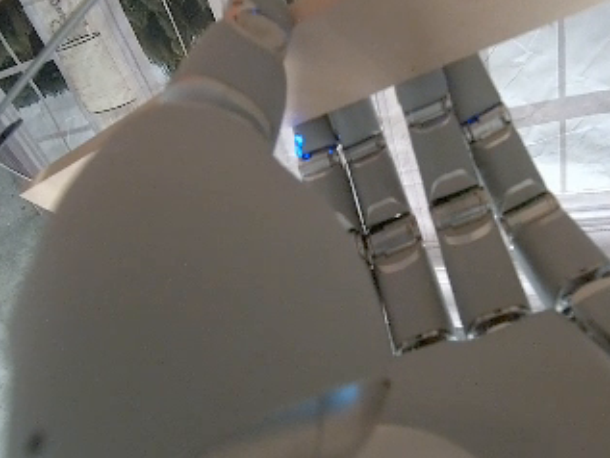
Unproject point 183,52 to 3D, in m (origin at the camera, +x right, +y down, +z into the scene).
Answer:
(-0.191, -0.260, 0.725)

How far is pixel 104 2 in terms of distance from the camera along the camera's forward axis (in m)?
0.726

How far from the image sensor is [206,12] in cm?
67.6

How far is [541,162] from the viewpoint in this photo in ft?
1.986

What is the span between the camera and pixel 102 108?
83.9 centimetres

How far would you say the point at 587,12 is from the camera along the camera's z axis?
0.500 m

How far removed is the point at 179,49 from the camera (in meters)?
0.723

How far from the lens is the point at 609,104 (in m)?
0.539

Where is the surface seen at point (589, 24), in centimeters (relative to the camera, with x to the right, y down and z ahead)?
(35.2, -23.2, 50.4)

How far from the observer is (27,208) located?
1.105 metres

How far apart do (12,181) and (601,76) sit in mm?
1197

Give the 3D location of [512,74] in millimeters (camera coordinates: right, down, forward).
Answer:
(284, -193, 564)

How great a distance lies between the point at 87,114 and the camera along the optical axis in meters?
0.860
